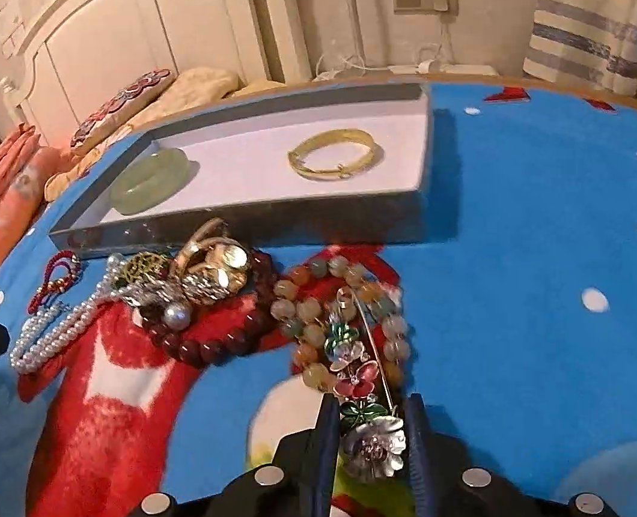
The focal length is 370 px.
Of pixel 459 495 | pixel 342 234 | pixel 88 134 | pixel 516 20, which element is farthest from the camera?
pixel 88 134

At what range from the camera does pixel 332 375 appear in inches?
5.28

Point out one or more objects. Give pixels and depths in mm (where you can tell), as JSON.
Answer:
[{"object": "jade bangle", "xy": [150, 182]}, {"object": "pastel bead bracelet", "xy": [313, 335]}, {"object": "flower brooch", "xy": [370, 430], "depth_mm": 110}, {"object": "blue cartoon cloth", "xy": [577, 279], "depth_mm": 141}, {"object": "tray", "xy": [271, 229], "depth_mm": 195}]

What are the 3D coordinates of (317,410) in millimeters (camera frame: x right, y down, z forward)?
(-1, 56, 129)

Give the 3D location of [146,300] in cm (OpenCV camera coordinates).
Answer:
(-9.1, 1.9, 17.9)

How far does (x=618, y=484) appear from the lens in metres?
0.07

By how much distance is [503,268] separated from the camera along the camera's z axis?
157 mm

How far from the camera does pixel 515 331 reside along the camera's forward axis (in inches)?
5.18

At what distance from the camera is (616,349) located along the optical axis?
0.365 ft

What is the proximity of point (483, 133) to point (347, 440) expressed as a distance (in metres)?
0.24

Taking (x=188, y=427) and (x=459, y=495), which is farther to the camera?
(x=188, y=427)

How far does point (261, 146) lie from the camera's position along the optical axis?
1.010ft

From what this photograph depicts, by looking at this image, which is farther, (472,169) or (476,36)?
(476,36)

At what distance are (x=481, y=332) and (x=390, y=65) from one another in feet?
3.41

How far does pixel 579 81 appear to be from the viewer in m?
0.54

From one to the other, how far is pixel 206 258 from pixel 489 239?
147 millimetres

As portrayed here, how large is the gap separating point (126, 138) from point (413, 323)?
1.685ft

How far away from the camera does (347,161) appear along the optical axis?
252mm
